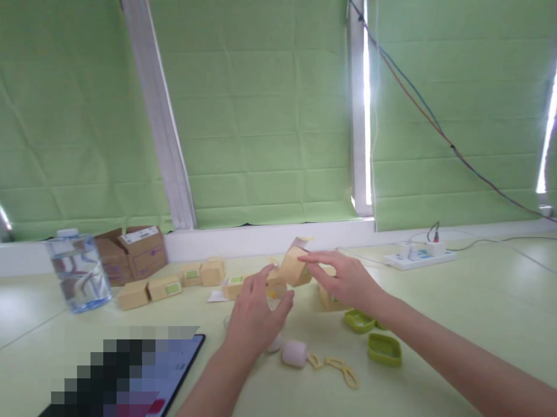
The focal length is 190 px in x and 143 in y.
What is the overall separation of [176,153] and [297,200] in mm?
557

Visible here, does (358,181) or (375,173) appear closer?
(375,173)

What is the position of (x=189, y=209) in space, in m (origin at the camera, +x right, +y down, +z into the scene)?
(-0.375, 0.007, 0.796)

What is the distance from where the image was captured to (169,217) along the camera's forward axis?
853 mm

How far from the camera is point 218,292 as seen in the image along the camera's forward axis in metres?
0.472

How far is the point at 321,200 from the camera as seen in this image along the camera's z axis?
2.847 ft

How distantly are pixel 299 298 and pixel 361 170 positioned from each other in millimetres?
687

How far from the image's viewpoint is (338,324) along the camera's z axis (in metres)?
0.350

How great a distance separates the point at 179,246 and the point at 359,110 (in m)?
1.040

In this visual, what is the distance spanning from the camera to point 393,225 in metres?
0.754

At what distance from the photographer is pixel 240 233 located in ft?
2.528

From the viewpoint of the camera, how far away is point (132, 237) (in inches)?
23.39

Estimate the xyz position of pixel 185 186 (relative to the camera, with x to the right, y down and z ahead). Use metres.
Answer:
(-0.385, -0.118, 0.779)

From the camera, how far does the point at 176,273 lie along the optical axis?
21.22 inches

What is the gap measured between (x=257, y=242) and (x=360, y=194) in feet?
1.709

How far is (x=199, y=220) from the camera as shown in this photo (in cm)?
86.2

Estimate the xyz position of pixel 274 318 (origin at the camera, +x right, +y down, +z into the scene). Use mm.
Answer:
(-7, 208, 265)

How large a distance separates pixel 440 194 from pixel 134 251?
110.7 cm

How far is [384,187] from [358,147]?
246 millimetres
